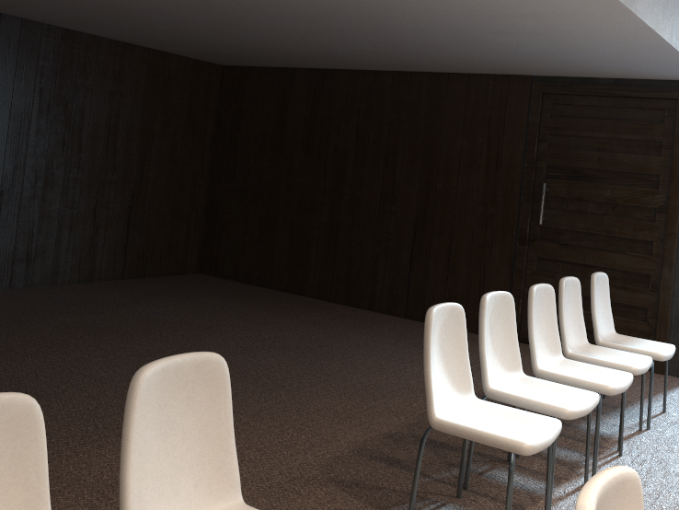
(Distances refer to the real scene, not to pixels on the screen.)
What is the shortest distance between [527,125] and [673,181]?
4.60 ft

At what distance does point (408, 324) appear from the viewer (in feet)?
25.7

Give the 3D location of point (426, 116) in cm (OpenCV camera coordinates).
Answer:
(86, -137, 790)

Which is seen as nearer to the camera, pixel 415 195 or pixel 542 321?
pixel 542 321

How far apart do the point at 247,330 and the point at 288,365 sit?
105cm

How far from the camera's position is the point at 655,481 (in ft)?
14.2

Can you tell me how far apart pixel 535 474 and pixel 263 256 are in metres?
5.32

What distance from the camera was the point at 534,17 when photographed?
4654mm

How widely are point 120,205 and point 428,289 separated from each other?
3306 mm

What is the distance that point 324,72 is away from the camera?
28.1ft

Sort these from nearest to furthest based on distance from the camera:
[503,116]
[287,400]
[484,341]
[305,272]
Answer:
[484,341]
[287,400]
[503,116]
[305,272]

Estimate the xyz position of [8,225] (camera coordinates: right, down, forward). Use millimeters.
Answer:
(-2997, -286, 7513)

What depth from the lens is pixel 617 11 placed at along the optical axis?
14.0 ft

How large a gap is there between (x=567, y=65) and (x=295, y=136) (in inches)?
132

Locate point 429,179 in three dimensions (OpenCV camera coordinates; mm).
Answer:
(884, -746, 7908)

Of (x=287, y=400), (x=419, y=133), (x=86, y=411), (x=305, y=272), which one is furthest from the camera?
(x=305, y=272)

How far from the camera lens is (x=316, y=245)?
871 cm

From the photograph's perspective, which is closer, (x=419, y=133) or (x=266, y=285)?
(x=419, y=133)

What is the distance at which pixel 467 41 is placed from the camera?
19.1 feet

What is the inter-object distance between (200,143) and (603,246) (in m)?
4.69

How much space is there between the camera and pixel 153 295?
800 cm

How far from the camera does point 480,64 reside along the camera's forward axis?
6.96 meters

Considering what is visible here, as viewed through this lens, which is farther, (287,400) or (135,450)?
(287,400)
